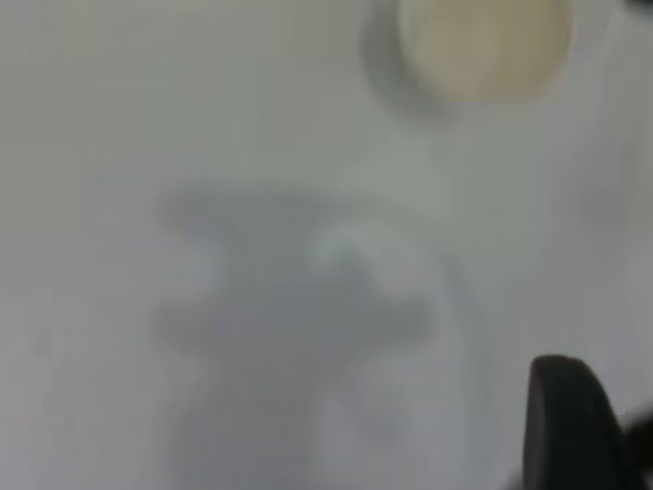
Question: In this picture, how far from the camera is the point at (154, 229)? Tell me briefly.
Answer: It's about 21.4in away.

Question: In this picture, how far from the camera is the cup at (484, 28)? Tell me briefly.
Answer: It's about 18.2in away.

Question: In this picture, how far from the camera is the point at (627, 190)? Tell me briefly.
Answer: It's about 21.4in away.

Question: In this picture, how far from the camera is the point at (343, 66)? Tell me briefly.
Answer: It's about 21.3in away.

